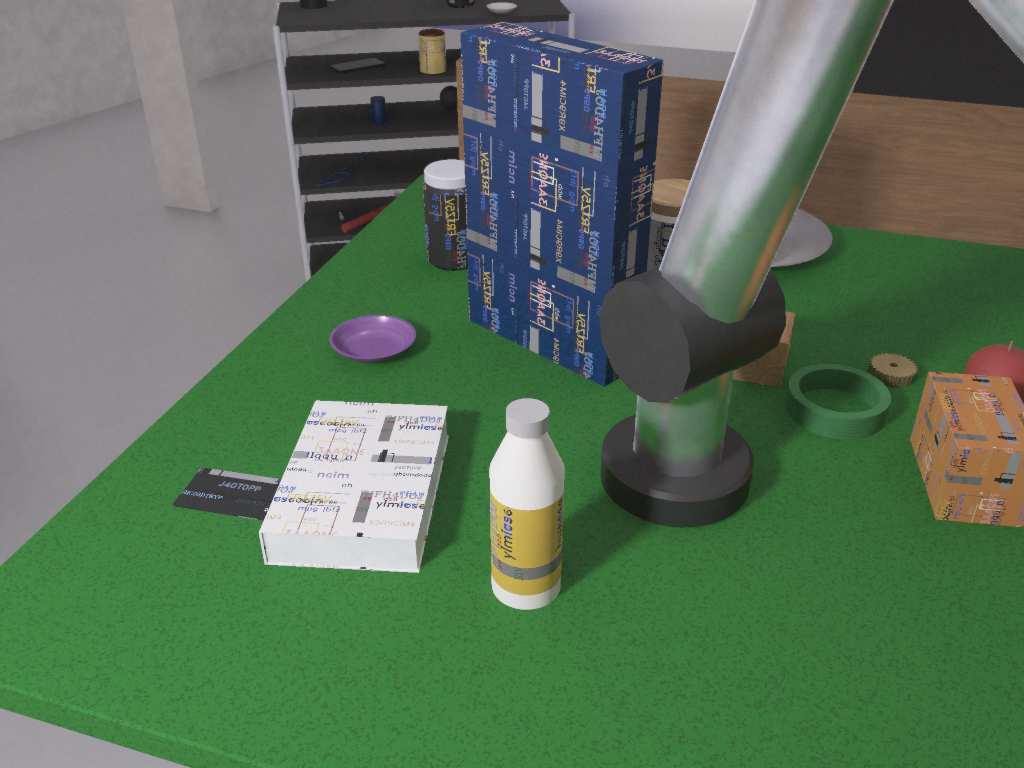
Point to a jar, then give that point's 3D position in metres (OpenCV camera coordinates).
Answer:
(445, 214), at (-0.079, -0.201, 1.174)

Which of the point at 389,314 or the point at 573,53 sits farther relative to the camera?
the point at 389,314

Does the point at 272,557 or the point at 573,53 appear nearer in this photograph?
the point at 272,557

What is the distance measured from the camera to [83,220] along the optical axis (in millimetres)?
3479

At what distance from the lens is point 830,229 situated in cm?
131.9

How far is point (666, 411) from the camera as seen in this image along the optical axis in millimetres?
797

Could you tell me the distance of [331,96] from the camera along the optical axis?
4653 mm

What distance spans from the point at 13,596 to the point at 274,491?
216mm

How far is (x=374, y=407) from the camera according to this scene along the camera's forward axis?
2.996 ft

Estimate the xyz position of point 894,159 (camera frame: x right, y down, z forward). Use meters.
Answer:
(0.557, -0.327, 1.442)

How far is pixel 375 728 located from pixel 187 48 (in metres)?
3.065

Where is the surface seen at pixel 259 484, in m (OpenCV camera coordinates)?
(-0.223, 0.089, 0.874)

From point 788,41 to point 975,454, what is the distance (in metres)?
0.392

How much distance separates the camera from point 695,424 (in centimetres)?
79.8

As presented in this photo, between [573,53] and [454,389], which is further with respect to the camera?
[454,389]

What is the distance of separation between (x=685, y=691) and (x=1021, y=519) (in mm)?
346

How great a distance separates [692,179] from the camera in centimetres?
70.0

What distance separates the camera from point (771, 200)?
25.94 inches
